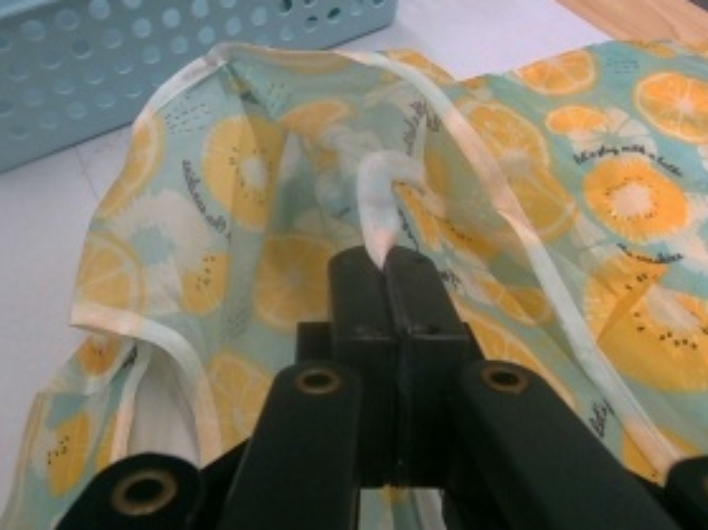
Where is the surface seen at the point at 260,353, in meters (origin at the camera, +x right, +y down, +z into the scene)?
(-0.036, 0.034, 0.212)

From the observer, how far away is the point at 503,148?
268 mm

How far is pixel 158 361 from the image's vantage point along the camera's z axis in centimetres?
20.7

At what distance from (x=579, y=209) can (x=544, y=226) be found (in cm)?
2.0

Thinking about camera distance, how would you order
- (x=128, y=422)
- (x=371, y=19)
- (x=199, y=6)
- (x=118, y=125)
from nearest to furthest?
1. (x=128, y=422)
2. (x=199, y=6)
3. (x=118, y=125)
4. (x=371, y=19)

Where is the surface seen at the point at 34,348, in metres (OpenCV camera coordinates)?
(-0.135, 0.035, 0.224)

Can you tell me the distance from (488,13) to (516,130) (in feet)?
0.376

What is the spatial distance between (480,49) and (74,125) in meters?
0.232

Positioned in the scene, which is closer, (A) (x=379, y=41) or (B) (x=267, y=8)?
(B) (x=267, y=8)

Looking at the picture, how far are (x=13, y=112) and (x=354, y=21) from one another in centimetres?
19.0

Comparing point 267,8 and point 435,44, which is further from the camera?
point 435,44

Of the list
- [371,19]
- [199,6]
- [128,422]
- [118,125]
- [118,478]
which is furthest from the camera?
[371,19]

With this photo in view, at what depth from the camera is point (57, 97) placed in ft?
0.859

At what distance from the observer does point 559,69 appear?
297 mm

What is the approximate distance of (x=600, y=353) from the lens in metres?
0.208

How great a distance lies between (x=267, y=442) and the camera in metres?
0.061

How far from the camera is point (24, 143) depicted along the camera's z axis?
0.270m

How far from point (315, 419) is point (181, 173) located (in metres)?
0.134

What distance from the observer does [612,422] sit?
0.647ft

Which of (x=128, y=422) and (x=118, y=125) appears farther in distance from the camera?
(x=118, y=125)

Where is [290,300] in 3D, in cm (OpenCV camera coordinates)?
(-2.5, 1.4, 21.8)

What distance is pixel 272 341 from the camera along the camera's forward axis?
21.4cm

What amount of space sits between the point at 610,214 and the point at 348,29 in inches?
7.13
